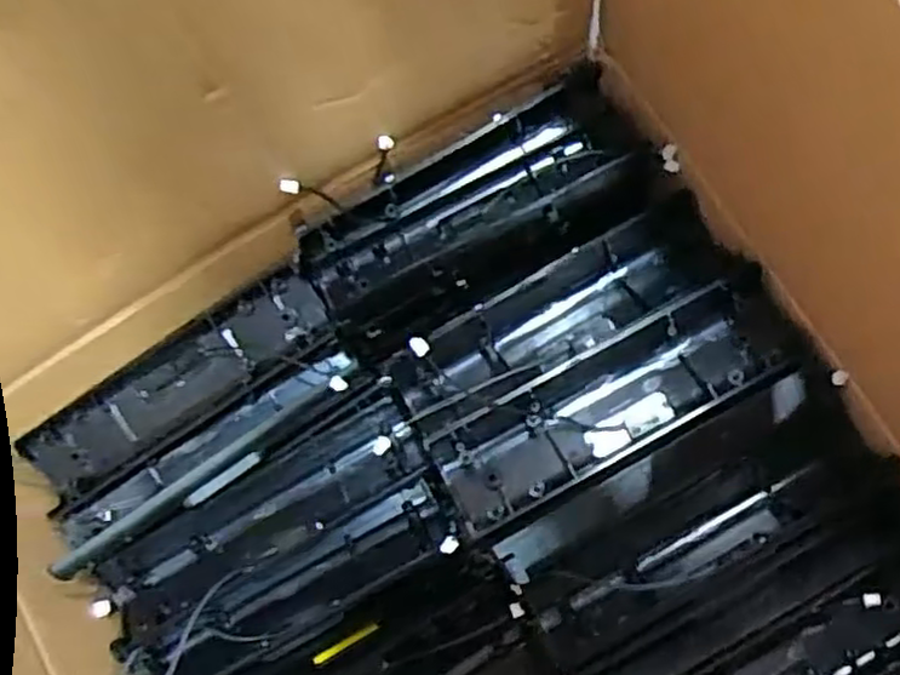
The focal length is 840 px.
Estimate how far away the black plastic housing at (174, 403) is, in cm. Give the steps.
Opposite edges: (45, 480), (315, 292)
Physical size ≈ 24.5 cm
Size in the image = sqrt((315 - 45)^2 + (480 - 292)^2) = 329 px
Depth = focal length * physical size / size in the image = 840 * 24.5 / 329 = 62.6 cm
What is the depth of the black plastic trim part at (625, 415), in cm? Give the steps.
Opposite edges: (443, 492), (771, 317)
Physical size ≈ 24.6 cm
Size in the image = sqrt((771 - 443)^2 + (492 - 317)^2) = 372 px
Depth = focal length * physical size / size in the image = 840 * 24.6 / 372 = 55.5 cm
